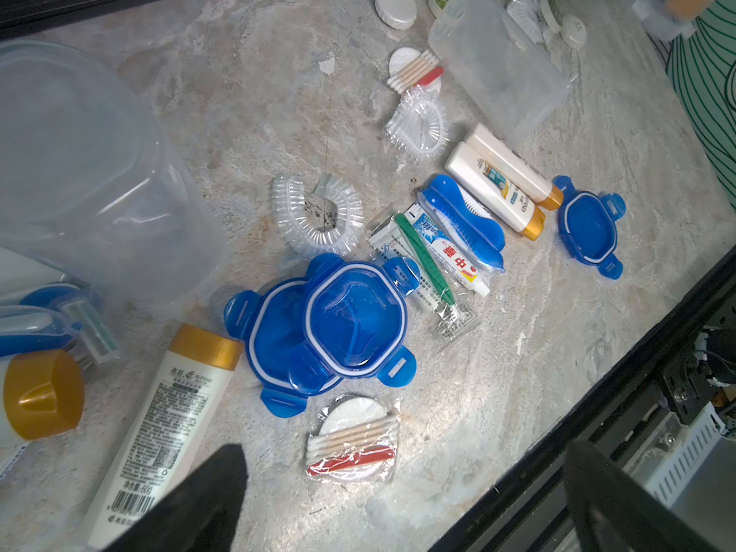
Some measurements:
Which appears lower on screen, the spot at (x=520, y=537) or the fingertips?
the spot at (x=520, y=537)
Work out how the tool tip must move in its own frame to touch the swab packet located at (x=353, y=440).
3.9 cm to the left, then 14.0 cm down, then 10.8 cm forward
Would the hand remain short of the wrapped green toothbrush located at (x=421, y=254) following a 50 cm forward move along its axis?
nope
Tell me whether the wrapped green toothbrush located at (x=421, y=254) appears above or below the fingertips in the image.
above
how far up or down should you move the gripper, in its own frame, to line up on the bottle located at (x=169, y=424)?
8.2 cm down
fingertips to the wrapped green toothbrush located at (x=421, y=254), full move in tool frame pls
1.6 cm to the right, then 3.4 cm down, then 20.6 cm forward
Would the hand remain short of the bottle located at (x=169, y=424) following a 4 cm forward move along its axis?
yep
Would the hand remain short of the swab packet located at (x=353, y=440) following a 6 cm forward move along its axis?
yep
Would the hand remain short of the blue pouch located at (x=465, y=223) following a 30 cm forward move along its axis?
nope
